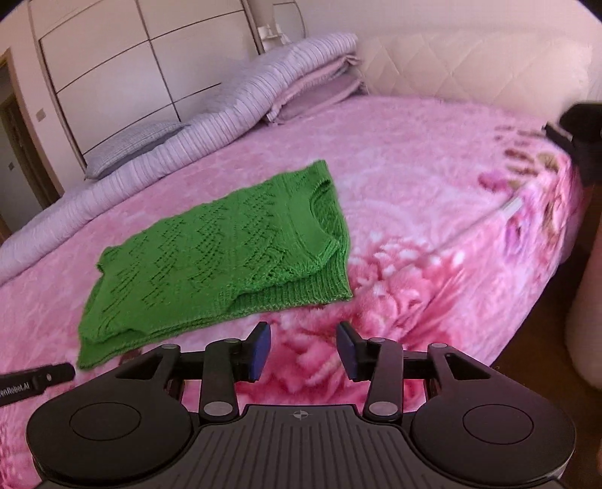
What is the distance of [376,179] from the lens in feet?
1.324

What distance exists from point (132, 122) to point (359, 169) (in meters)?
2.058

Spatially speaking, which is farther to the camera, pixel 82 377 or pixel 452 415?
pixel 82 377

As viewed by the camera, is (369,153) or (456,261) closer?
(456,261)

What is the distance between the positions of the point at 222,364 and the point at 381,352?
5.2cm

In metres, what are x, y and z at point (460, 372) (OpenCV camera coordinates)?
(0.050, 0.035, 0.071)

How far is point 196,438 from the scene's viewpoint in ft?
0.154

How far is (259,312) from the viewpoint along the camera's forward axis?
260 mm

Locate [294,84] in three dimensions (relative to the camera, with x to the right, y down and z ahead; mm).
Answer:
(-23, -629, 856)

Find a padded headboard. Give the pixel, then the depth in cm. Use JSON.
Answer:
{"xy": [470, 72], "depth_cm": 54.5}

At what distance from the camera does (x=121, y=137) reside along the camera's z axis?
0.848 meters

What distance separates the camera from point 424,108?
25.95 inches

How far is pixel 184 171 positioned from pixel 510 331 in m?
0.943

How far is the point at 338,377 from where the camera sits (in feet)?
0.721

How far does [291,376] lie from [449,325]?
0.673ft

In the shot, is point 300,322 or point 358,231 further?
point 358,231

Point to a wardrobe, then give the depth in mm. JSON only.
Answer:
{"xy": [132, 75], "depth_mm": 1479}

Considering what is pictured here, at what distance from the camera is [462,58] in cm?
54.7

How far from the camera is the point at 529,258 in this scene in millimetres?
325
